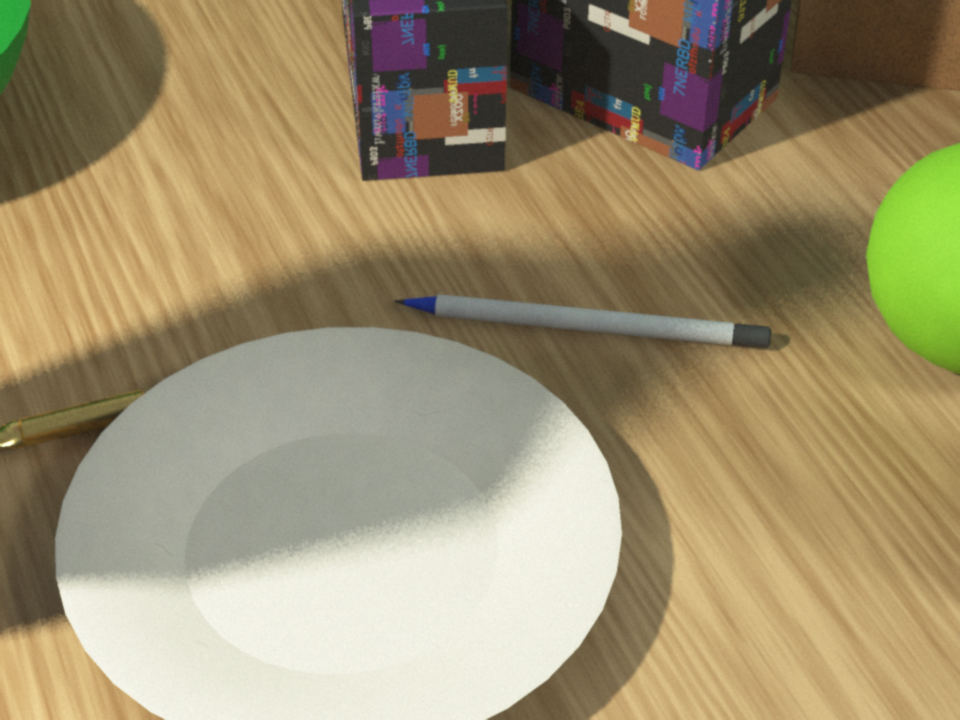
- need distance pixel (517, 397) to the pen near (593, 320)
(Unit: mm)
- About 57mm.
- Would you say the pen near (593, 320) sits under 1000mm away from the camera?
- Yes.
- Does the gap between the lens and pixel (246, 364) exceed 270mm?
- Yes.
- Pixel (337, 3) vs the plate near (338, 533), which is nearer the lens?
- The plate near (338, 533).
